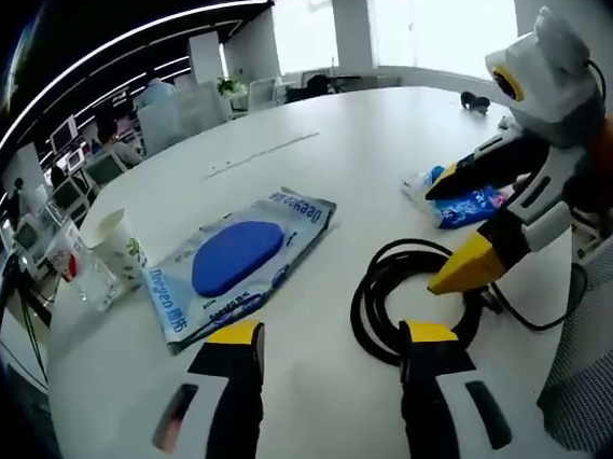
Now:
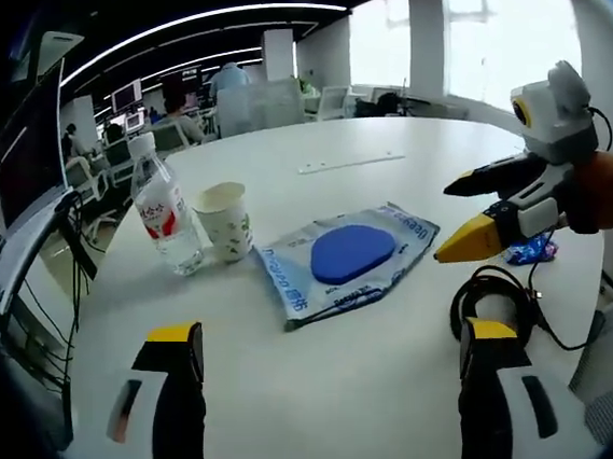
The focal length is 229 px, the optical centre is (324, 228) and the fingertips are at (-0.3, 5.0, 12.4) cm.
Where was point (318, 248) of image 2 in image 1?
[199, 258]
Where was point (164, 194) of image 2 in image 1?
[63, 238]
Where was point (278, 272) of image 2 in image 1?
[162, 292]
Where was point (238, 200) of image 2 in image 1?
[117, 228]
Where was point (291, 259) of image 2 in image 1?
[176, 275]
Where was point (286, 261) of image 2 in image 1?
[171, 279]
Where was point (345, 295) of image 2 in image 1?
[220, 308]
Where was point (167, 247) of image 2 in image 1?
[81, 287]
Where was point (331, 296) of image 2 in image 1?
[207, 311]
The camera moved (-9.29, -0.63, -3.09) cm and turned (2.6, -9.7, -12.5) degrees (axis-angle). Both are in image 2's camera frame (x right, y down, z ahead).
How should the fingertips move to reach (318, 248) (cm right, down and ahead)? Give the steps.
In image 1: (199, 258)
Lens distortion: too large to triangulate
Estimated depth ≈ 26.7 cm
Right of the camera = (x − centre x) × depth / focal length = (318 − 324) × 26.7 / 229 = -0.7 cm
Down from the camera = (y − centre y) × depth / focal length = (248 − 228) × 26.7 / 229 = 2.3 cm
From the fingertips = (right, down, depth) − fingertips = (-0.7, 2.3, 26.7) − (-0.3, 5.0, 12.4) = (-0.4, -2.7, 14.3) cm
Between the fingers? no
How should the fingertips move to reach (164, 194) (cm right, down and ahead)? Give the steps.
In image 1: (63, 238)
Lens distortion: too large to triangulate
Estimated depth ≈ 19.4 cm
Right of the camera ≈ -16.7 cm
Down from the camera ≈ -3.6 cm
From the fingertips = (right, down, depth) − fingertips = (-16.7, -3.6, 19.4) − (-0.3, 5.0, 12.4) = (-16.4, -8.6, 7.0) cm
Between the fingers? no
